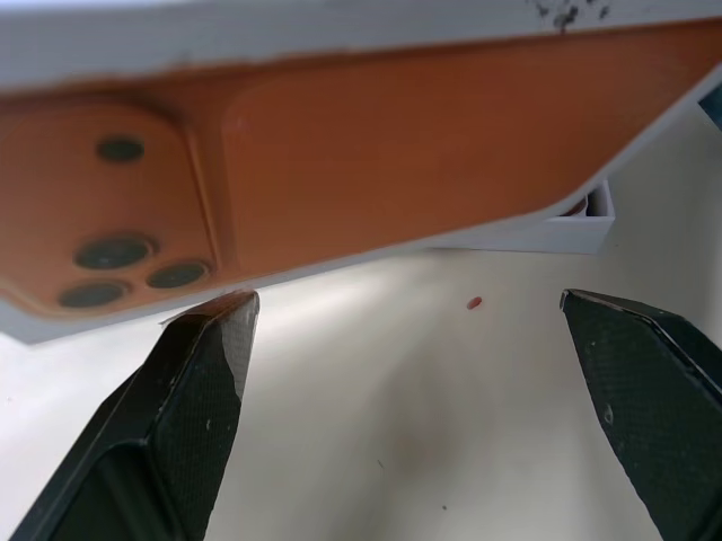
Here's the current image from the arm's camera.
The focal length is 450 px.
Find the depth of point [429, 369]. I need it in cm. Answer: Roughly 15.4 centimetres from the viewpoint.
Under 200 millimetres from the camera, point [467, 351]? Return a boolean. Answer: True
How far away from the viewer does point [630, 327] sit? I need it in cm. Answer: It's about 7.8 centimetres away.
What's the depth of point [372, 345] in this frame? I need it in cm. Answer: Approximately 16.2 centimetres.
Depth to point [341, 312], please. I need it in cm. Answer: Point [341, 312] sits about 17.1 centimetres away.
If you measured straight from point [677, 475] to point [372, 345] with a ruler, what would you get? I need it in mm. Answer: It's about 104 millimetres.
